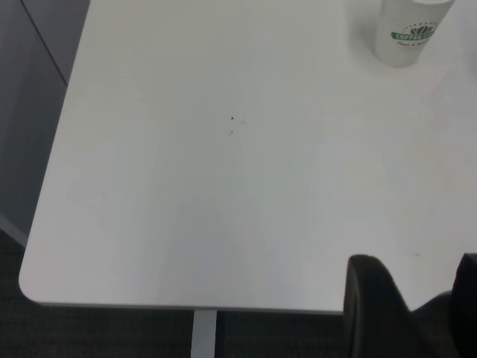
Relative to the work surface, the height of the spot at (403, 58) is 1.8 centimeters.
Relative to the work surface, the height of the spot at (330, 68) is 0.0 centimeters.
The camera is 46.3 centimeters above the work surface.
